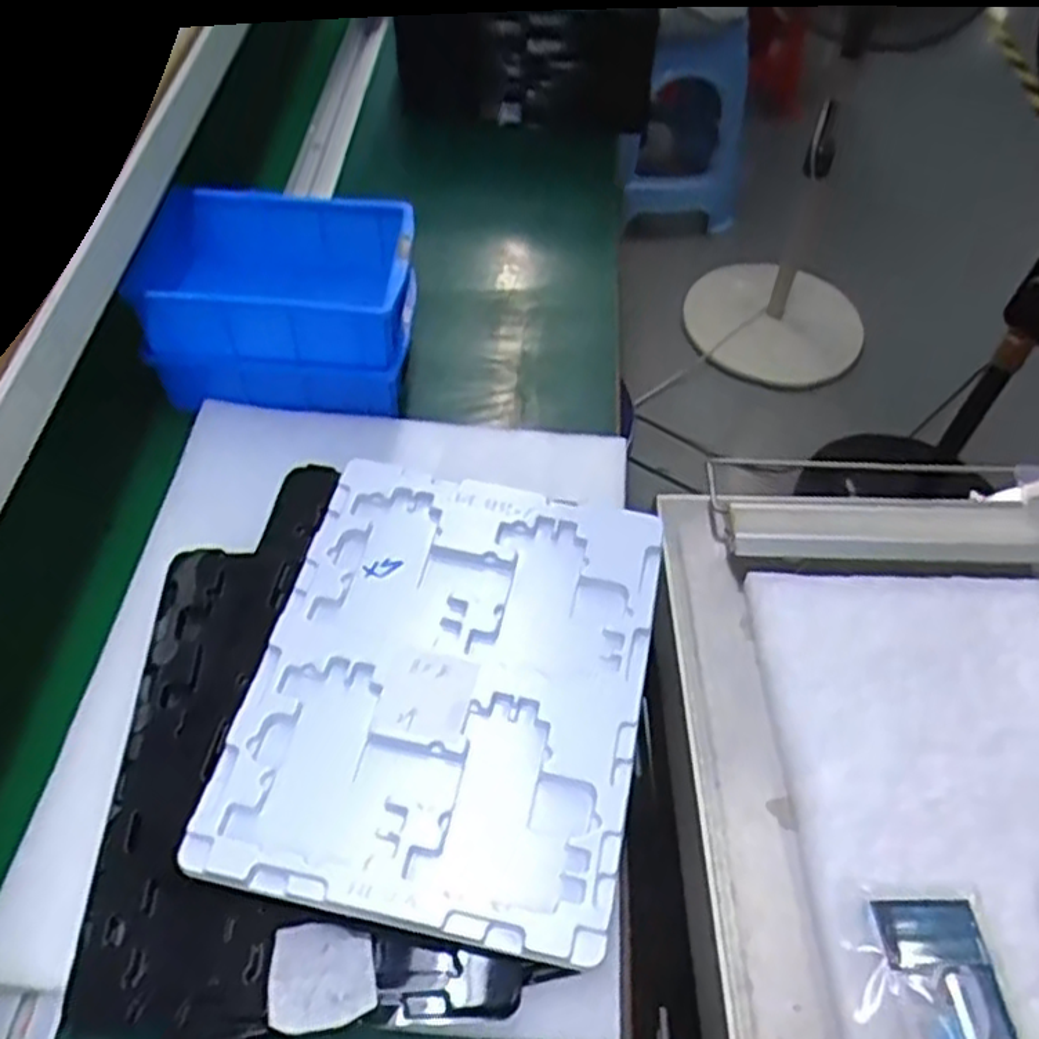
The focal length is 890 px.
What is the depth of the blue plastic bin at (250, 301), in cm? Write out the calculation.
Opposite edges: (120, 293), (416, 293)
Real size ≈ 23.2 cm
Size in pixels = 416 - 120 = 296 px
Distance = focal length * real size / size in pixels = 890 * 23.2 / 296 = 69.8 cm
